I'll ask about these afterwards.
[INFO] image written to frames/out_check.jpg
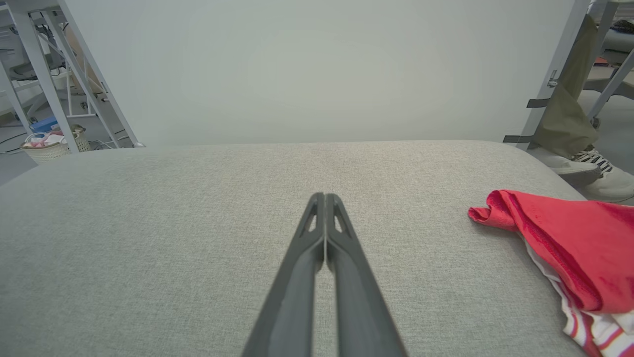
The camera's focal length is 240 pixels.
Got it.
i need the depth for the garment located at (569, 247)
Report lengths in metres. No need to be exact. about 0.21 m
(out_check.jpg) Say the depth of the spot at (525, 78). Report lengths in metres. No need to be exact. about 0.52 m
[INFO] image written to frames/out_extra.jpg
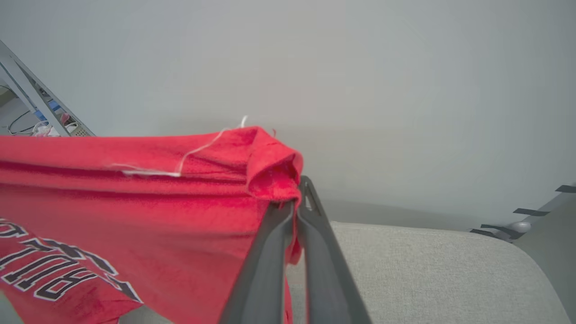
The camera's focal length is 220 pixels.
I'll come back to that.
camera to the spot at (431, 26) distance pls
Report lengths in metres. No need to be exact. about 0.25 m
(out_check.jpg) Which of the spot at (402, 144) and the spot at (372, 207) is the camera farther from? the spot at (402, 144)
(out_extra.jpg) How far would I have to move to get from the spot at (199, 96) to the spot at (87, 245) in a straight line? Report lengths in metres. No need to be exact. about 0.31 m
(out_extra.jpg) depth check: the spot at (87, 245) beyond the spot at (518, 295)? no
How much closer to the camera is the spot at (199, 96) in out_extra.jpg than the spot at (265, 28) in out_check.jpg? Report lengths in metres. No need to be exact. 0.15 m
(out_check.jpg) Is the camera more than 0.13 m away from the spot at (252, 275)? yes
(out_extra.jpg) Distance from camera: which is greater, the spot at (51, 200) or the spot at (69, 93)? the spot at (69, 93)
